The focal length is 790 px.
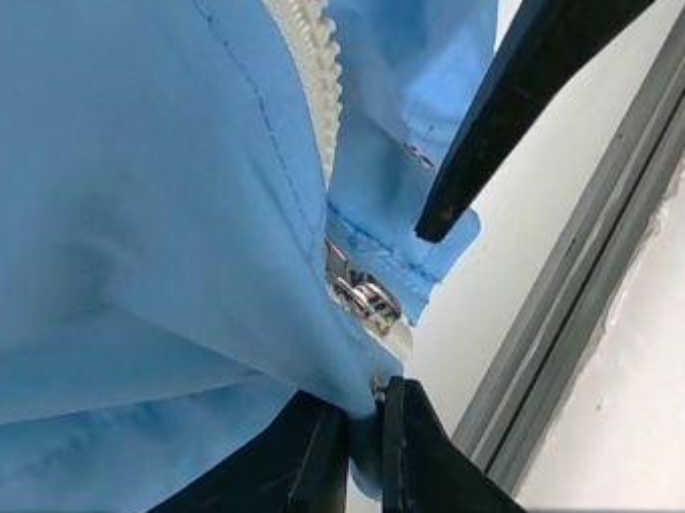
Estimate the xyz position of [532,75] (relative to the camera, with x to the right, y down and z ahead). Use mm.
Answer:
(31, -29, 128)

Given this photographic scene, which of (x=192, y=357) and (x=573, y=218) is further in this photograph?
(x=573, y=218)

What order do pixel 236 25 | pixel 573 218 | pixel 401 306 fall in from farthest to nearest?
pixel 573 218 → pixel 401 306 → pixel 236 25

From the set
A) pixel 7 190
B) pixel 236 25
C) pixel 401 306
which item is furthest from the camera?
pixel 401 306

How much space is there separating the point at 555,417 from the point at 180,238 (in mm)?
275

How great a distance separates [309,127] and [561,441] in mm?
284

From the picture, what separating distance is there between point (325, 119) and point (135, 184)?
0.029 m

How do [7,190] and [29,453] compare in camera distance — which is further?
[29,453]

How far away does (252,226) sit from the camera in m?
0.111

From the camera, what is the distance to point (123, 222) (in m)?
0.122

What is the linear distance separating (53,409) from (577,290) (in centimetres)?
26.9

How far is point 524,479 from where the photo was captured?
346 mm

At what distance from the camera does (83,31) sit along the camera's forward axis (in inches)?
4.25

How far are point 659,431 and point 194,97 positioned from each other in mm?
358

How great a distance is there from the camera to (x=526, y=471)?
13.63 inches

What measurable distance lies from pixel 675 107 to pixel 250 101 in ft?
1.136

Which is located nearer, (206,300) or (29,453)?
(206,300)

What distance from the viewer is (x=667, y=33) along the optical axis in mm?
393

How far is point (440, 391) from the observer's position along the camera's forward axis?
0.326 metres

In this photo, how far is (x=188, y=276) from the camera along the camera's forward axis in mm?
122

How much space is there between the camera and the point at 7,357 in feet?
0.486

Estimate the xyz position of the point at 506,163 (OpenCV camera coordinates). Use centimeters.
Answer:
(7.1, -4.0, 34.1)

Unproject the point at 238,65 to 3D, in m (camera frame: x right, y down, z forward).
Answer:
(-0.013, -0.025, 0.105)
